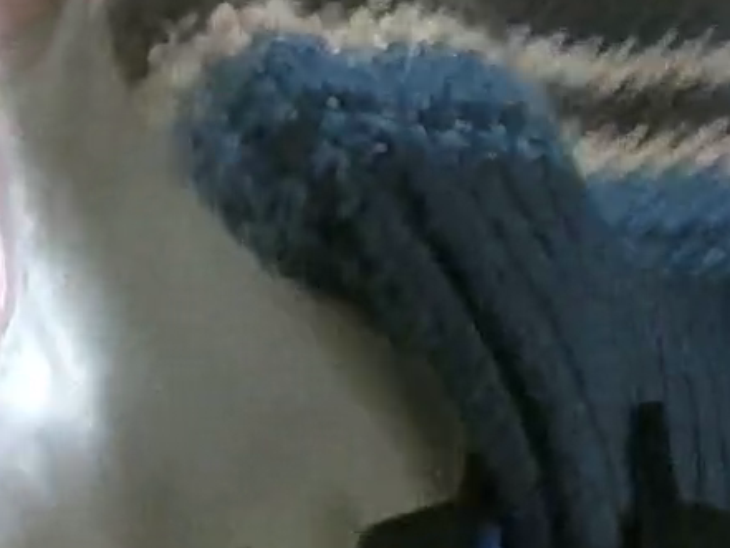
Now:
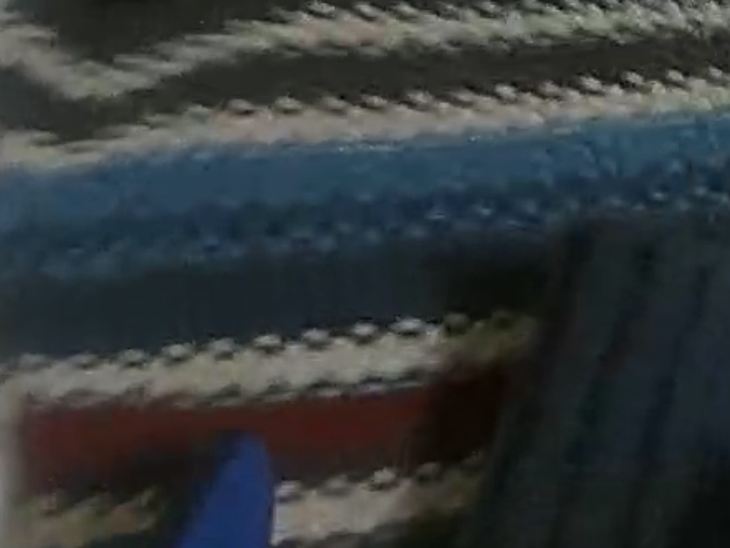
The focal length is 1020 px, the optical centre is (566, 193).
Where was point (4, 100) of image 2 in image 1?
out of view
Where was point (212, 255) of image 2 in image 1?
out of view
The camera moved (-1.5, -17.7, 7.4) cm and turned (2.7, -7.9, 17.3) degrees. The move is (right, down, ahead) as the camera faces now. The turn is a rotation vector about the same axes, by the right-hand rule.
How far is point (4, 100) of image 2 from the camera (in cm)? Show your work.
In image 1: out of view, so can't triangulate
Estimated depth ≈ 14.7 cm
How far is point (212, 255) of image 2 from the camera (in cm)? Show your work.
In image 1: out of view, so can't triangulate
Estimated depth ≈ 14.6 cm
